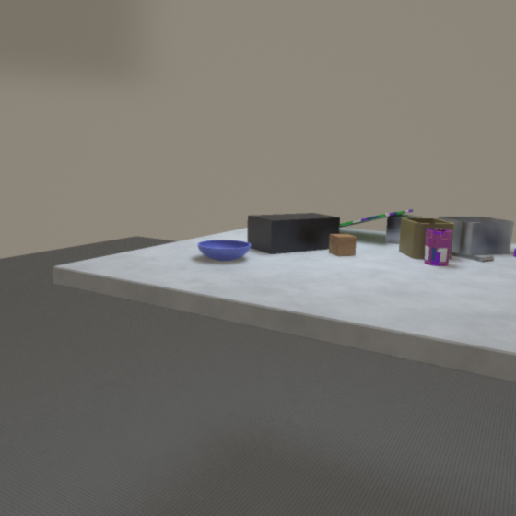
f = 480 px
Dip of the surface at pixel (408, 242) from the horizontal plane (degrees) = 90
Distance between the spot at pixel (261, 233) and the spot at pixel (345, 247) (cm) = 16.2
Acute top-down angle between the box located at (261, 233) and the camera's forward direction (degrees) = 58
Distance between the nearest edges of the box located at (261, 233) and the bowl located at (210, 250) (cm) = 4.9
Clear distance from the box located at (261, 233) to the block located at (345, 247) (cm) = 3.2
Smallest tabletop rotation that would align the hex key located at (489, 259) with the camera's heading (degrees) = 30
